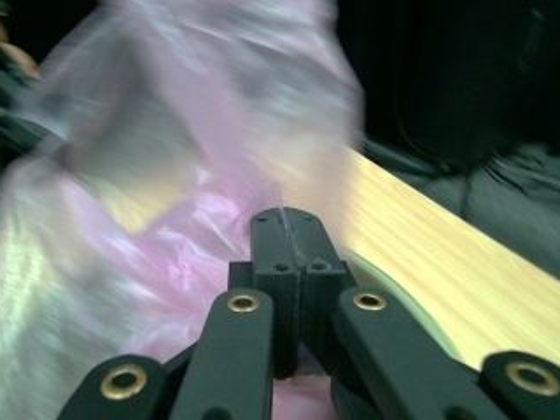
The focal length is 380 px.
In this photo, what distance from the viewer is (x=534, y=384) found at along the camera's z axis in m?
0.057

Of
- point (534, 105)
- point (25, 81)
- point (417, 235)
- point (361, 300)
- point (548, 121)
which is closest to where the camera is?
point (361, 300)

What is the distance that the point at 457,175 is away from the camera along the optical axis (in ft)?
6.048

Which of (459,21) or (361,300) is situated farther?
(459,21)

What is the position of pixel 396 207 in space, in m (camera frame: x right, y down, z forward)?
(0.171, -0.004, 0.582)

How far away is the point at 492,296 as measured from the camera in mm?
462

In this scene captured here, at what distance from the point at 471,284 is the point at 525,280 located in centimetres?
6.9

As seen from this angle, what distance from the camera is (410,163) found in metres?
1.814

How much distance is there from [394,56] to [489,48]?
322mm

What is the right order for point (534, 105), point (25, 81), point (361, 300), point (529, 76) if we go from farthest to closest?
1. point (534, 105)
2. point (529, 76)
3. point (25, 81)
4. point (361, 300)

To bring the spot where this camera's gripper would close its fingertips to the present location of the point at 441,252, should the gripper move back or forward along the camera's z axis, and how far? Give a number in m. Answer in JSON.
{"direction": "forward", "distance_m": 0.401}

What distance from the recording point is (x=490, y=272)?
0.491m

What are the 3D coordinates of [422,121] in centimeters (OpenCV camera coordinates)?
(60.0, -37.5, 166.6)

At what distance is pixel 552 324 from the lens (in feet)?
1.431

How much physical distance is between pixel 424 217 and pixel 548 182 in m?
1.625

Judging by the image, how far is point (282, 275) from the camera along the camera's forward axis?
80 millimetres

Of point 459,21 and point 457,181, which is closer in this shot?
point 459,21

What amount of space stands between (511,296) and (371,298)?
1.545ft

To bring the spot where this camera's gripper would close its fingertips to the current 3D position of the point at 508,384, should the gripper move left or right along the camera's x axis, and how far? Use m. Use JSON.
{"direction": "right", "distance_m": 0.033}

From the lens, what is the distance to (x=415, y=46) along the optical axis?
1500mm

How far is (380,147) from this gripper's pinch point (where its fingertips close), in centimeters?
179.7

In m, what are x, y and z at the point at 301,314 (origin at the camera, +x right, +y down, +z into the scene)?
(0.004, 0.022, 0.082)

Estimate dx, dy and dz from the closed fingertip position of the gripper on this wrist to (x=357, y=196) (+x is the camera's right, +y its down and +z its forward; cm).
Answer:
(11.9, -2.7, 48.5)

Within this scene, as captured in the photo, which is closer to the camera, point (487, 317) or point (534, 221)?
point (487, 317)

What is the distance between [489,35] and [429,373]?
1623 mm

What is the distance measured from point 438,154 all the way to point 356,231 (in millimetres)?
1350

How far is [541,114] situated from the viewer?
6.291ft
